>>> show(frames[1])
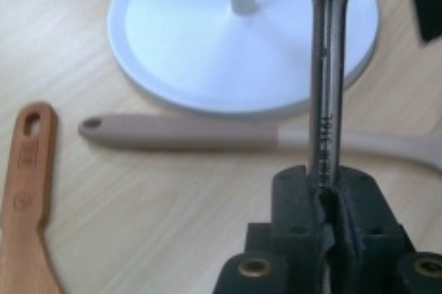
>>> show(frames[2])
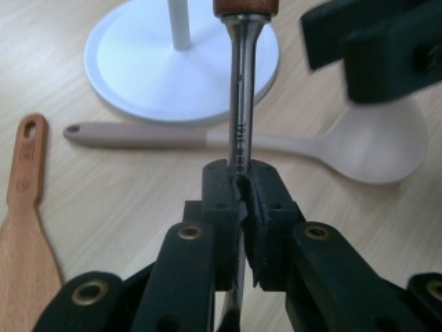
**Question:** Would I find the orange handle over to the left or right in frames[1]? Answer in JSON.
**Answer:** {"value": "left"}

